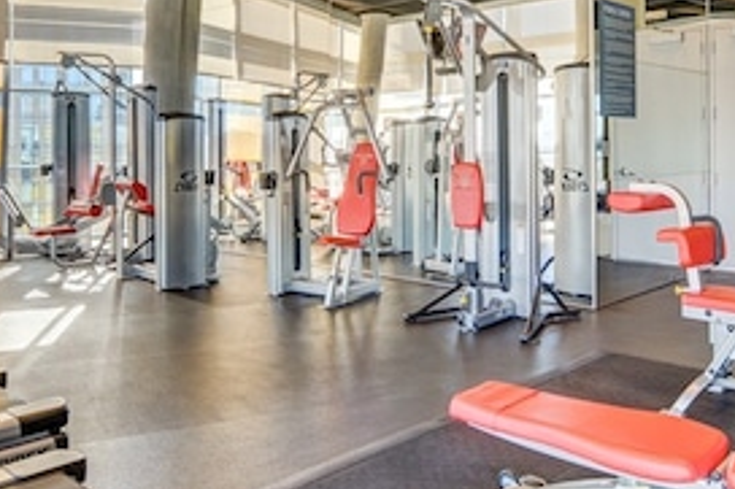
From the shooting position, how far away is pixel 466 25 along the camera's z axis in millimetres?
5368

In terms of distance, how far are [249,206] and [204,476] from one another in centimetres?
788

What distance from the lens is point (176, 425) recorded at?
3.59 m

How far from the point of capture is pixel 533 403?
8.09 ft

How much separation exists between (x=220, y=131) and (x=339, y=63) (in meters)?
2.12

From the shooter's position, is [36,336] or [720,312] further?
[36,336]

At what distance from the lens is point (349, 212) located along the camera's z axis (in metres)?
6.20

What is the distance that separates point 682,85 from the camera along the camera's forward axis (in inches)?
305

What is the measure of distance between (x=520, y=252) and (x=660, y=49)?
11.2 feet

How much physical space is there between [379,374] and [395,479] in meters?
1.41

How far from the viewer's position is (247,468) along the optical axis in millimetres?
3137

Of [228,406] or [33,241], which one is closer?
[228,406]

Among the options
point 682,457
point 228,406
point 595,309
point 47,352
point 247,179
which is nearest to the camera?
point 682,457

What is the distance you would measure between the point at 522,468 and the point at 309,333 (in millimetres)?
2460

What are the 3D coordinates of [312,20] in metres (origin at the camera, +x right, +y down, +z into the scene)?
(-0.80, -3.19, 10.81)

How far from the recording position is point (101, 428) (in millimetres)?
3554

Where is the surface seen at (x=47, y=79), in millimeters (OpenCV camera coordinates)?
(-3866, -1993, 9156)

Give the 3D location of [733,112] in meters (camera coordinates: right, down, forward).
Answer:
(3.52, -1.31, 7.69)

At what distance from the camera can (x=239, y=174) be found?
36.0 ft

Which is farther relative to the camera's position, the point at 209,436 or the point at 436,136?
the point at 436,136

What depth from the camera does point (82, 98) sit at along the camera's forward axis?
897 centimetres

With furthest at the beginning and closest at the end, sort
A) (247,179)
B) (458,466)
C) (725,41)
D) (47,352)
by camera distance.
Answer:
(247,179)
(725,41)
(47,352)
(458,466)

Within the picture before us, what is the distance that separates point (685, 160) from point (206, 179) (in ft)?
15.1
